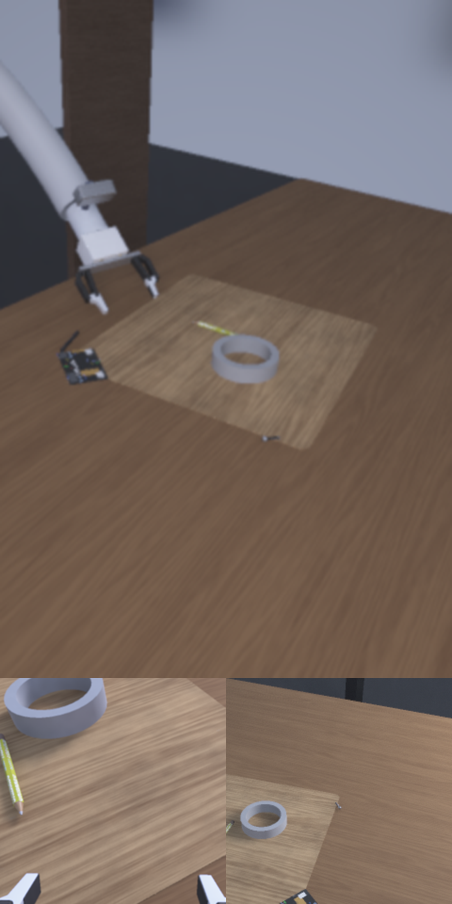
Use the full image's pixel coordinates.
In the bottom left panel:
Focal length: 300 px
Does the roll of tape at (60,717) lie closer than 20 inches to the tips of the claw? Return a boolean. True
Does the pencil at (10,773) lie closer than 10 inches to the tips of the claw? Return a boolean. True
